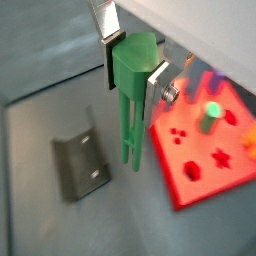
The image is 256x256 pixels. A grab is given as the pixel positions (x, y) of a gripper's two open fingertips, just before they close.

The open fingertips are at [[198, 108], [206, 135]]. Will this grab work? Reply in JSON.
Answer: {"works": true}

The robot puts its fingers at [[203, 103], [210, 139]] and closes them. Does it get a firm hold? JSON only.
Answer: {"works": true}

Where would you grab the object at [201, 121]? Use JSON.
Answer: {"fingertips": [[196, 111], [219, 130]]}

